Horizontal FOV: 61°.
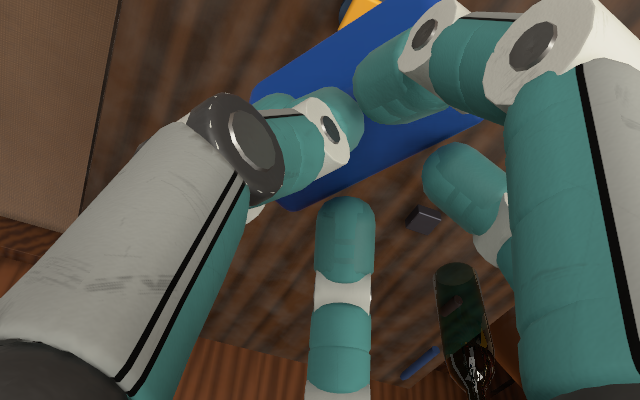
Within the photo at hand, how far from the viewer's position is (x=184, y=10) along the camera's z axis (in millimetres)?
477

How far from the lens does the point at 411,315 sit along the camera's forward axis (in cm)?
80.5

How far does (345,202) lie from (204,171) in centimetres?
9.1

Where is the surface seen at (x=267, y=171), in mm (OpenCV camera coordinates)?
(-8, -4, 84)

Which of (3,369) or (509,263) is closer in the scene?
(3,369)

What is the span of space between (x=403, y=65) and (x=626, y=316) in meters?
0.070

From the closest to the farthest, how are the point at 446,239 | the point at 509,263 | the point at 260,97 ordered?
the point at 509,263 < the point at 260,97 < the point at 446,239

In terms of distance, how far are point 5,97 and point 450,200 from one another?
1.681 m

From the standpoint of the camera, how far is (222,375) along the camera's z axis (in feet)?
6.206

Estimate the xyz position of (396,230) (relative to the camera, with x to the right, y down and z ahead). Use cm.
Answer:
(9.6, 3.8, 67.3)

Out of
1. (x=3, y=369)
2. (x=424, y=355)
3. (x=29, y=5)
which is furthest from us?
(x=29, y=5)

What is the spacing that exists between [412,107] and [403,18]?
0.151ft

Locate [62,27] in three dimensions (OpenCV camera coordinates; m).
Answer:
(-0.651, -0.436, 1.362)

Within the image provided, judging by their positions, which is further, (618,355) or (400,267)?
(400,267)

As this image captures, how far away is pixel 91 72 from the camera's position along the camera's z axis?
1452 millimetres

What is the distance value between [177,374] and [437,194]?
0.102 metres

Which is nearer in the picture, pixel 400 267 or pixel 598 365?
pixel 598 365

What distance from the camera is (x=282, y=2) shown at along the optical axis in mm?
469

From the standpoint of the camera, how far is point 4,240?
5.961ft

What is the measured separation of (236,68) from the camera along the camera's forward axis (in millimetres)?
517

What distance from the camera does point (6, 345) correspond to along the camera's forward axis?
48 millimetres

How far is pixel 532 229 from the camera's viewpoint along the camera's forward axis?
0.184 feet
